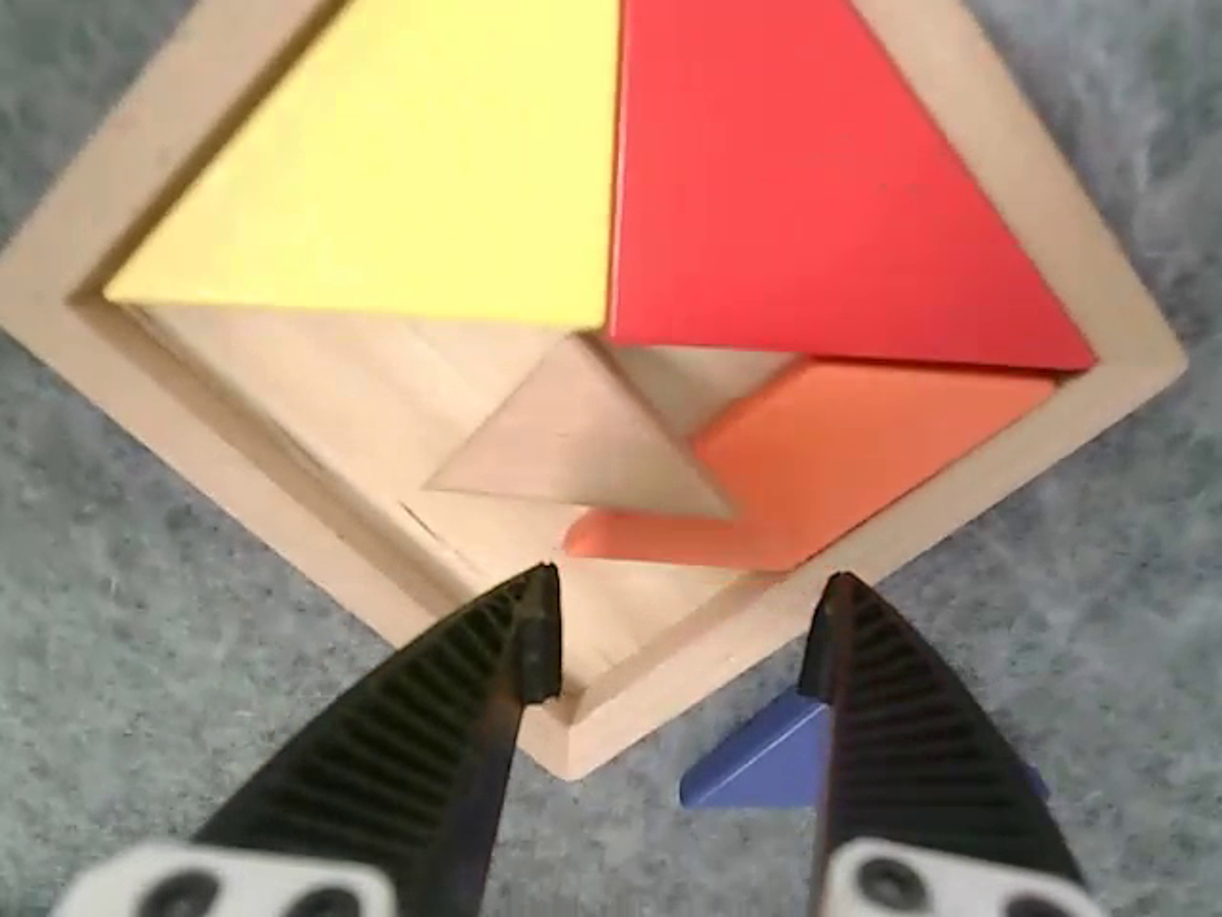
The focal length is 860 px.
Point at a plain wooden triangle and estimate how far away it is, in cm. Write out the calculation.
Pixel: (575, 438)
Edges: (578, 503), (595, 346)
Size in the image = √((595 − 578)² + (503 − 346)²) = 158 px
Actual size ≈ 2.5 cm
Distance = focal length × actual size ÷ size in the image = 860 × 2.5 ÷ 158 = 13.6 cm
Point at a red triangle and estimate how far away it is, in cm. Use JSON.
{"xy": [804, 214], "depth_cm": 11.3}
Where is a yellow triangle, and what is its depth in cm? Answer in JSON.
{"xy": [422, 170], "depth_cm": 11.2}
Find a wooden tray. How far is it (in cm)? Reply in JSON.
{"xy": [308, 421], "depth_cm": 13.4}
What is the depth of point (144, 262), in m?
0.116
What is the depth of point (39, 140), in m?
0.118
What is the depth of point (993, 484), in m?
0.130
